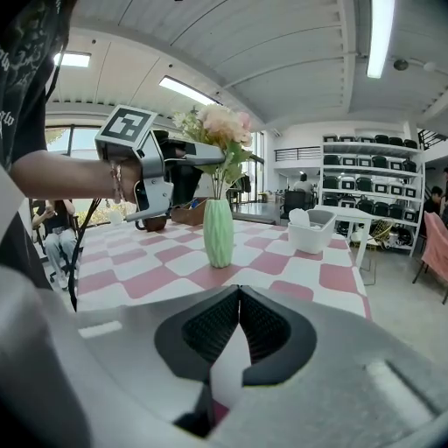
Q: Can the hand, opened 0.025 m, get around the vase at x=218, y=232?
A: nope
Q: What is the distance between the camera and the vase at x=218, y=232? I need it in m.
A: 0.21 m
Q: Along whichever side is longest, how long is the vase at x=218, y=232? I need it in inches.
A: 5 in
